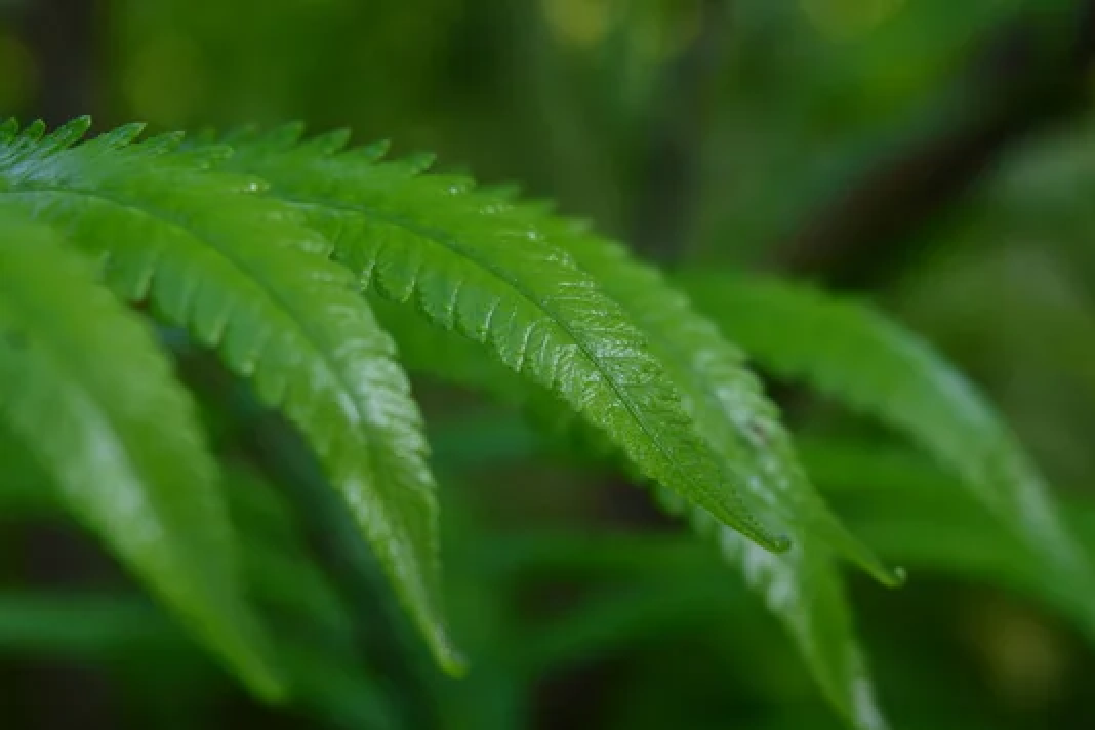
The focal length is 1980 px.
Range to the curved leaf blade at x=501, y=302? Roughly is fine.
19 cm
